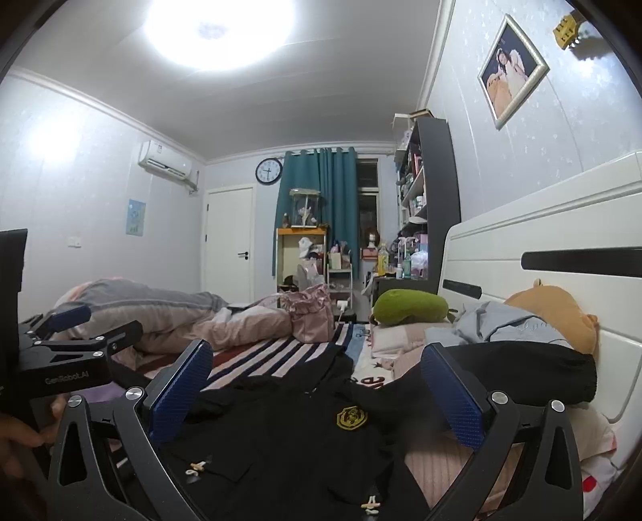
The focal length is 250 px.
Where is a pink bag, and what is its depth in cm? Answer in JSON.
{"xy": [308, 306], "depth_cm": 118.2}
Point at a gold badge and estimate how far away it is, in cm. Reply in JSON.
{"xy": [351, 418], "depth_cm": 51.8}
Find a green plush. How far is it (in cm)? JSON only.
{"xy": [397, 306], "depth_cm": 109.9}
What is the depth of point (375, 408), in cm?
45.8
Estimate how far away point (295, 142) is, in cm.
319.7
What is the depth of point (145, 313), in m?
0.68
